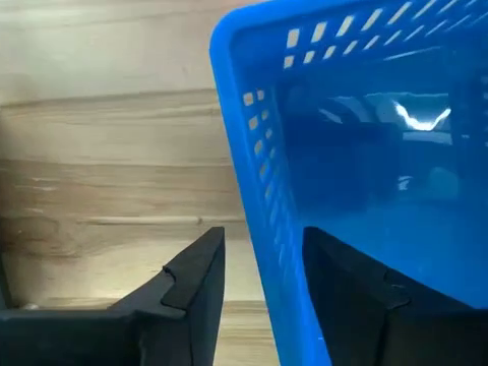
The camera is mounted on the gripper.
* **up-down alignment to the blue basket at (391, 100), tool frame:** 4.3 cm up
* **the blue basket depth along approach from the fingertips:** 3.7 cm
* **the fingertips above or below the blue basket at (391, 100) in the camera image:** Below
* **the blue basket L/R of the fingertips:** Right
